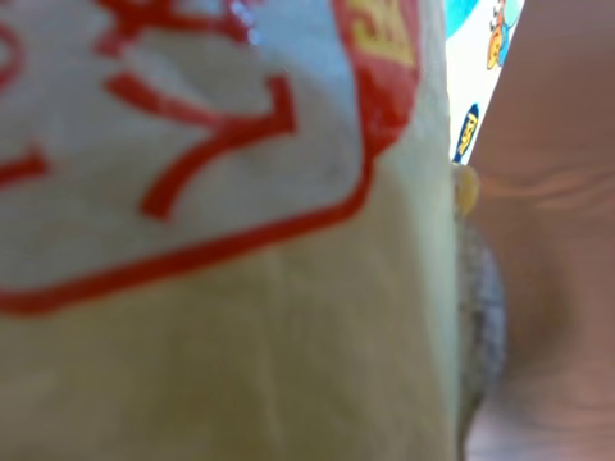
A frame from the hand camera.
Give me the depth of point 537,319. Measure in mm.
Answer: Around 391 millimeters
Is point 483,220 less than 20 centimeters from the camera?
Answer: No
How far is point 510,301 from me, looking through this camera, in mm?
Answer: Around 365 millimeters
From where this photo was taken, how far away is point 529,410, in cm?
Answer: Around 39.8 centimeters
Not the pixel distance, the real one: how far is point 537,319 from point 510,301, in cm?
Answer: Around 5.0 centimeters
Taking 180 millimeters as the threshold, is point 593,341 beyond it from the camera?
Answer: Yes
